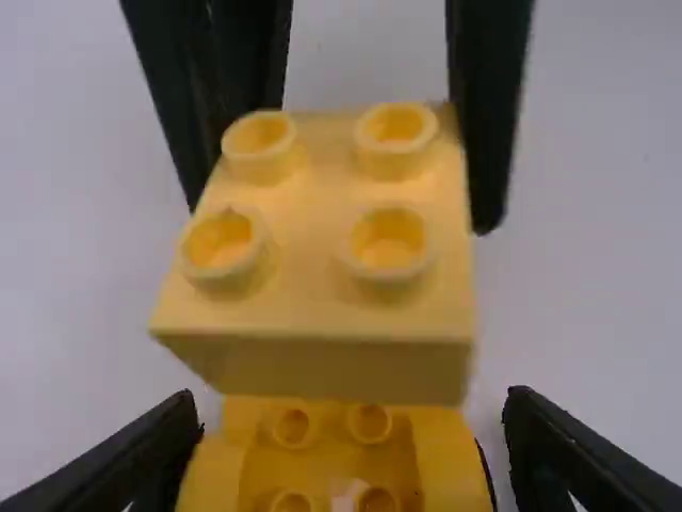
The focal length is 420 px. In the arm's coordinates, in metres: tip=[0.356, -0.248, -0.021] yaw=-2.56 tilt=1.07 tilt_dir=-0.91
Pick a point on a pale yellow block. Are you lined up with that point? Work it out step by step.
Pale yellow block: pixel (321, 235)
Where the gripper would land if it went straight down: (352, 411)
Gap right in the image ≈ 0.004 m
Gap up in the image ≈ 0.003 m
Image right, in the arm's axes = (cos(yaw), sin(yaw)) = (cos(-2.56), sin(-2.56)) = (-0.836, -0.549)
Image up, in the arm's axes = (-sin(yaw), cos(yaw)) = (0.549, -0.836)
Move = gap right × image right + gap up × image up = 0.004 × (-0.836, -0.549) + 0.003 × (0.549, -0.836) = (-0.002, -0.005) m
New position = tip + move = (0.356, -0.248) + (-0.002, -0.005) = (0.354, -0.253) m
Length of the move = √((-0.002)² + (-0.005)²) = 0.005 m
Lined up (within 0.02 m)? 0.005 < 0.02, so yes
